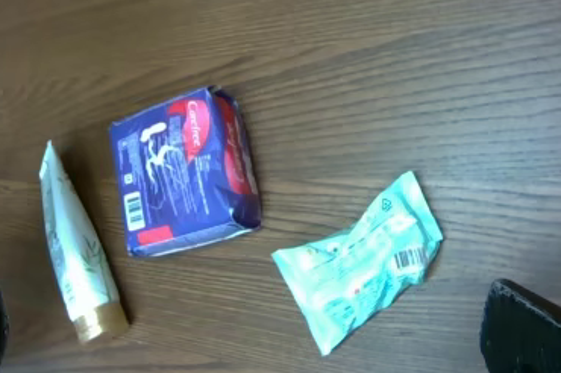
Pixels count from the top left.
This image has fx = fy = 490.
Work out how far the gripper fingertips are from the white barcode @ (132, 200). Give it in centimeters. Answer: About 36.8 cm
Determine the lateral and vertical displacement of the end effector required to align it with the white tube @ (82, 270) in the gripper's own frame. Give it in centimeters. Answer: 15.7 cm to the left, 25.8 cm down
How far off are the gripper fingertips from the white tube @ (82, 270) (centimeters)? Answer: About 43.0 cm
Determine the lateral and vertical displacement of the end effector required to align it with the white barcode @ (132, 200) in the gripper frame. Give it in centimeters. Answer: 10.1 cm to the left, 17.8 cm down
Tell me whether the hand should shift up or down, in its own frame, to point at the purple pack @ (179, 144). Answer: Down
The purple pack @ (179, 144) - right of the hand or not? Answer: No
